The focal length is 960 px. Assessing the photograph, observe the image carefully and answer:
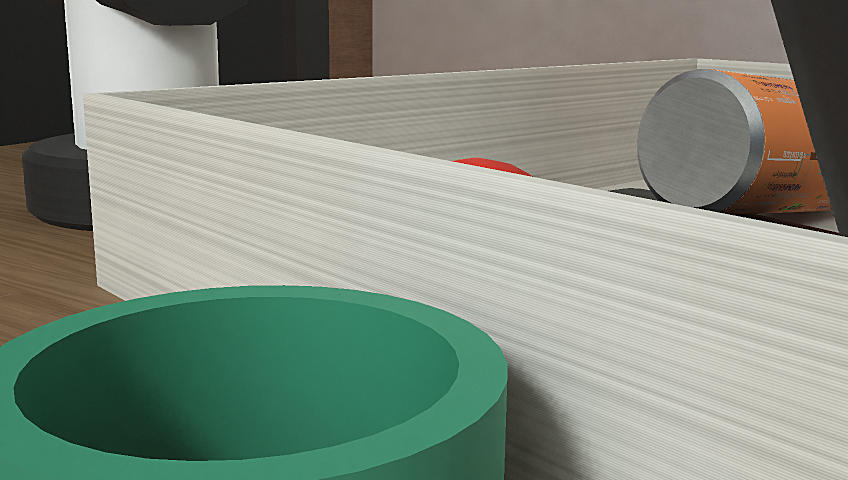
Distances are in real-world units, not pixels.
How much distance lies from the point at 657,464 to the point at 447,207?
0.234 feet

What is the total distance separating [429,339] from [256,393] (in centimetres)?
4.7

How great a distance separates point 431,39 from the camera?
3.44 m

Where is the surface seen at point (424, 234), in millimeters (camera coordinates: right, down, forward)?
(0, -1, 222)

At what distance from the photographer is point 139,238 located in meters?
0.34

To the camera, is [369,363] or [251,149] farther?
[251,149]

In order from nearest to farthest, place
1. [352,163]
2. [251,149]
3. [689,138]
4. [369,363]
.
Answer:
[369,363] < [352,163] < [251,149] < [689,138]

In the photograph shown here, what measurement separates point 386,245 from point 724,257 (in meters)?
0.09

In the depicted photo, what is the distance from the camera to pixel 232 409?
0.21 metres

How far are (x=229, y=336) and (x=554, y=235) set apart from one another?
0.07 m

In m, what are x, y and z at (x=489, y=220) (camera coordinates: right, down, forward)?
(0.014, -0.004, 0.205)

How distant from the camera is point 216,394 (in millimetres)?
210

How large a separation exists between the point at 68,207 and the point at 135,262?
13.4 cm

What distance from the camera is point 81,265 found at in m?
0.41

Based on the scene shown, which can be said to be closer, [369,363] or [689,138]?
[369,363]

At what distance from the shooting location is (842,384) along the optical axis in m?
0.15

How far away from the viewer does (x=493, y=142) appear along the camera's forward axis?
503 millimetres

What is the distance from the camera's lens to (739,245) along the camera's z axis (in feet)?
0.53

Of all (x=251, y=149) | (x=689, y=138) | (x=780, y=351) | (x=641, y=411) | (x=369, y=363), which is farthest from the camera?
(x=689, y=138)

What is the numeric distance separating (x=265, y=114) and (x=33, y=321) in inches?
5.09

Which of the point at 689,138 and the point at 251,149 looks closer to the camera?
the point at 251,149

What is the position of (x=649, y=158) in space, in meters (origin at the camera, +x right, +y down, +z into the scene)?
(0.105, -0.038, 0.449)

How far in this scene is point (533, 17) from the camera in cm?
312.9
